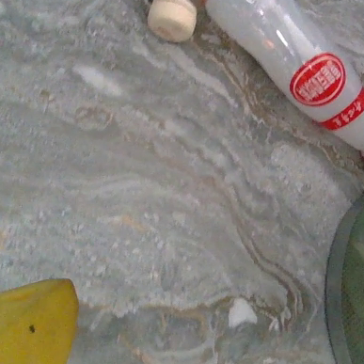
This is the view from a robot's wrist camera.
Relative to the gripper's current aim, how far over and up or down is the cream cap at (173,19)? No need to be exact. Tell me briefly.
Adjust 44 mm left and 50 mm up.
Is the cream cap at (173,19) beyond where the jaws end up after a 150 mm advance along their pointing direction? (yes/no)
yes
